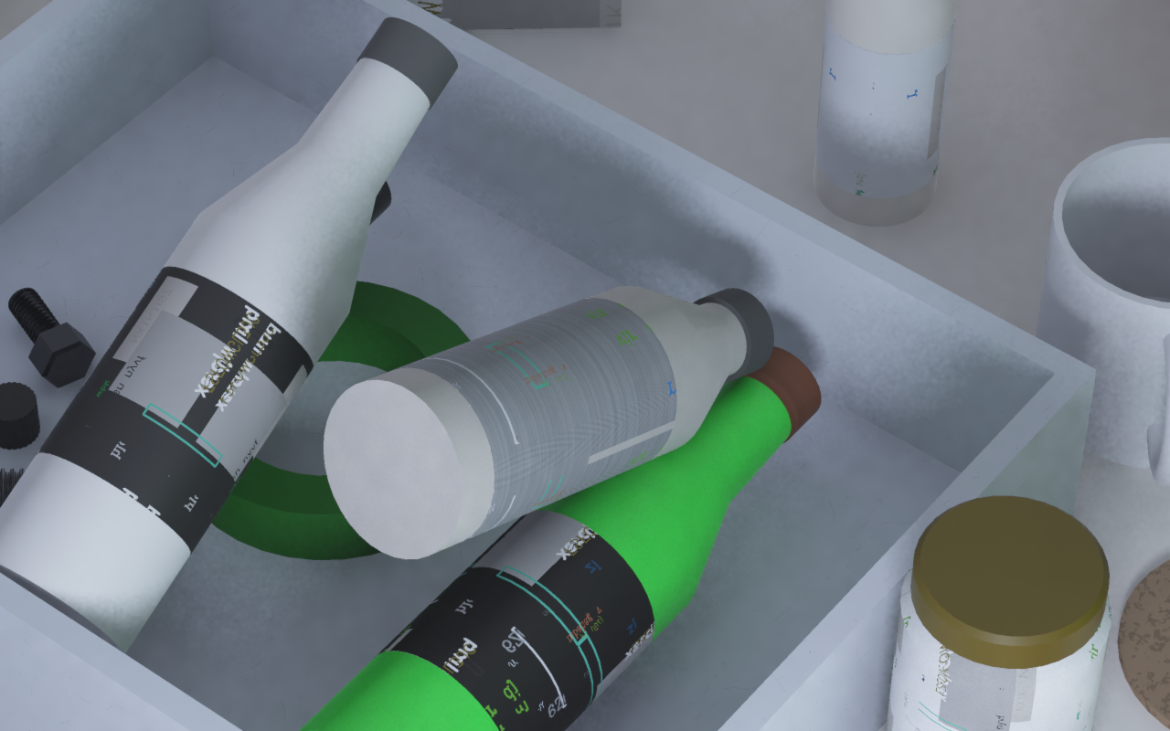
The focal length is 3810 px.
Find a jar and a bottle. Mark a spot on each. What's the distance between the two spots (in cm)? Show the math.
Jar: at (1001, 621), depth ≈ 114.6 cm
Bottle: at (533, 413), depth ≈ 118.4 cm
Difference across the image ≈ 15.4 cm
Depth difference = 118.4 - 114.6 = 3.8 cm
Straight-line distance = √(difference across the image² + depth difference²) = √(15.4² + 3.8²) = 15.9 cm
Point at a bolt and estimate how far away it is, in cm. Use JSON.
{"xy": [51, 340], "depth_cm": 135.1}
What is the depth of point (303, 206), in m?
1.26
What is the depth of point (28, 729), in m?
1.24
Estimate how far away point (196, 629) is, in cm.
128.6
